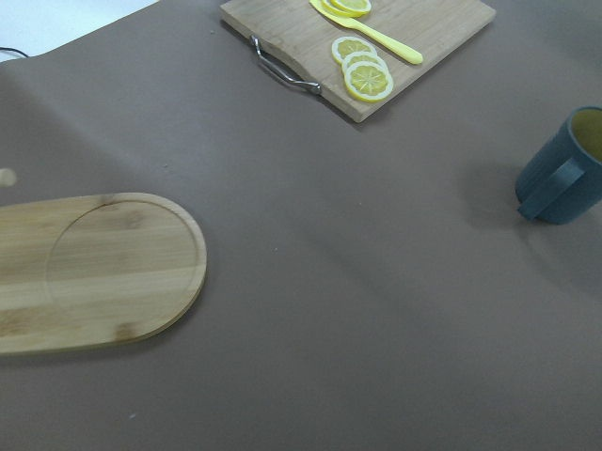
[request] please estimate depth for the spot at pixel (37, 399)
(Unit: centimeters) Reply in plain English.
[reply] Somewhere near 31.4 centimetres.
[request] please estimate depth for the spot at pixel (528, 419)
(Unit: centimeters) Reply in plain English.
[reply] Somewhere near 35.8 centimetres.
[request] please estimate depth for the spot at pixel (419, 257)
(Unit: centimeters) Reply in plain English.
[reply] Somewhere near 42.3 centimetres.
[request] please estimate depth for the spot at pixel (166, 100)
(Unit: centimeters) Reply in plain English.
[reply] Somewhere near 47.9 centimetres.
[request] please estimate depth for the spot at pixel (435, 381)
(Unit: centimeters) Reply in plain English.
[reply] Somewhere near 36.4 centimetres.
